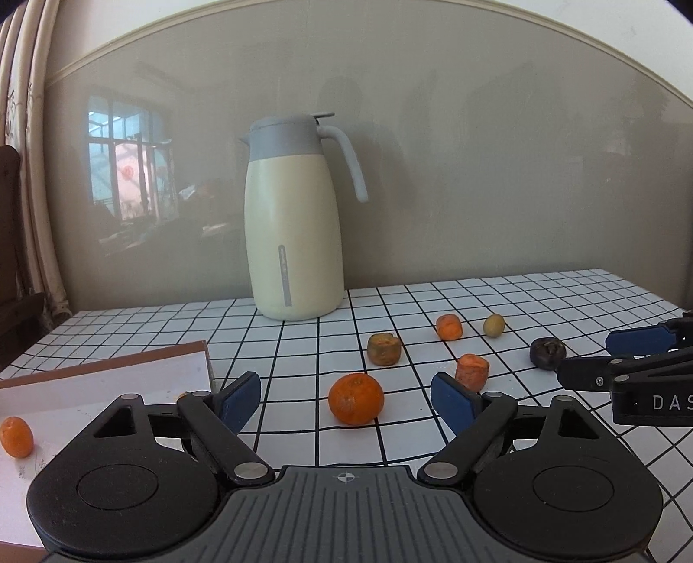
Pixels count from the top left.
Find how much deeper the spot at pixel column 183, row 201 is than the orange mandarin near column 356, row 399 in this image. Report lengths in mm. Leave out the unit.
270
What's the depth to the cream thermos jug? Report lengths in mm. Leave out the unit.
394
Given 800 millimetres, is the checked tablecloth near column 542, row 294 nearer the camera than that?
yes
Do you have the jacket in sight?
no
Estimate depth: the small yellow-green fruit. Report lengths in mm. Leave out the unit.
343
